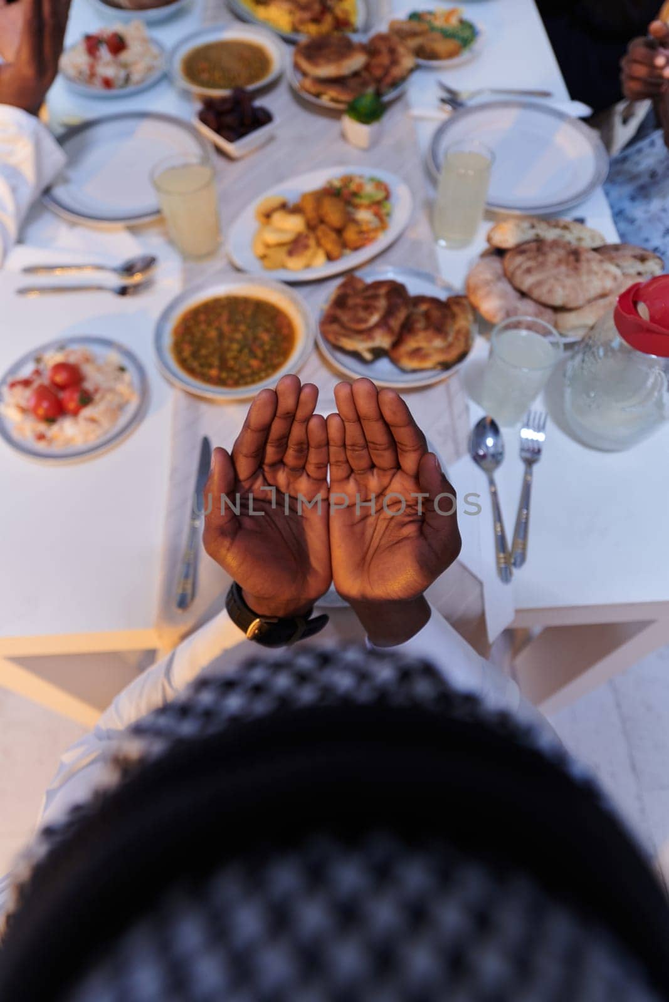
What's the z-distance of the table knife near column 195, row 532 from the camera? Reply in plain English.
The table knife near column 195, row 532 sits 75.9cm from the camera.
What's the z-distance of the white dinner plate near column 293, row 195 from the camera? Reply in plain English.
The white dinner plate near column 293, row 195 sits 106.3cm from the camera.
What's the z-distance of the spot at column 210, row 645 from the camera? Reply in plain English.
The spot at column 210, row 645 sits 65.8cm from the camera.
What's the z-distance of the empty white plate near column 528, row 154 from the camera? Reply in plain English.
The empty white plate near column 528, row 154 sits 112.1cm from the camera.
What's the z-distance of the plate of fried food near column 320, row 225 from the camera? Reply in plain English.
The plate of fried food near column 320, row 225 sits 100.1cm from the camera.
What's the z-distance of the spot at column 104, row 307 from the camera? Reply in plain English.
The spot at column 104, row 307 sits 94.4cm from the camera.
